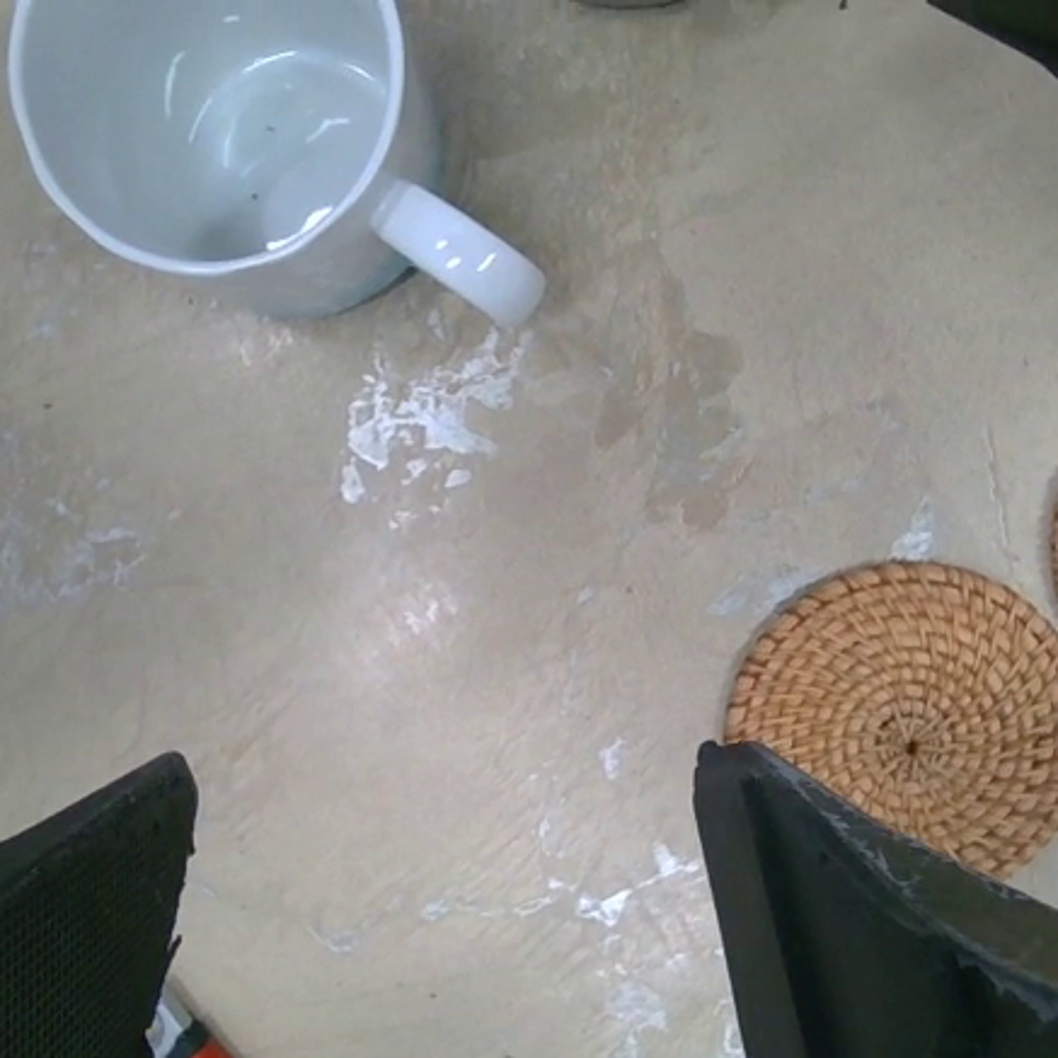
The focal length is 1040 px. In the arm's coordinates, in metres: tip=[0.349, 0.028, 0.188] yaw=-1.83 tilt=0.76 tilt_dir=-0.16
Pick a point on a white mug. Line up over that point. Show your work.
White mug: pixel (226, 122)
Where the gripper would land: (541, 630)
Gap right in the picture ≈ -0.091 m
Gap up in the picture ≈ 0.150 m
Picture right, in the arm's axes = (cos(yaw), sin(yaw)) = (cos(-1.83), sin(-1.83)) = (-0.256, -0.967)
Picture up, in the arm's axes = (-sin(yaw), cos(yaw)) = (0.967, -0.256)
Move = gap right × picture right + gap up × picture up = -0.091 × (-0.256, -0.967) + 0.150 × (0.967, -0.256) = (0.168, 0.050) m
New position = tip + move = (0.349, 0.028) + (0.168, 0.050) = (0.517, 0.078) m
Length of the move = √(0.168² + 0.050²) = 0.175 m
Lined up before moving (within 0.02 m)? 0.175 ≥ 0.02, so no
